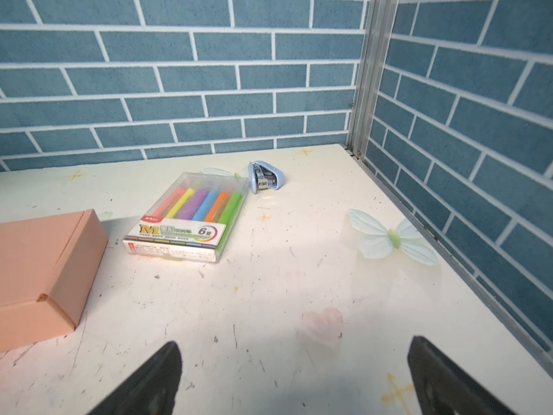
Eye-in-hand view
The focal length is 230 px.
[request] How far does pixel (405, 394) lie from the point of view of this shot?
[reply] 15.7 centimetres
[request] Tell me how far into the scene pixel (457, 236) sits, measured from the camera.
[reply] 30.3 centimetres
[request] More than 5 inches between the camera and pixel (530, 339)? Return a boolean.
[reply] True
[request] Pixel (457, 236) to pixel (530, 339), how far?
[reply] 12.4 centimetres
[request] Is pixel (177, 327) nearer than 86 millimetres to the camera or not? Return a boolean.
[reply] False
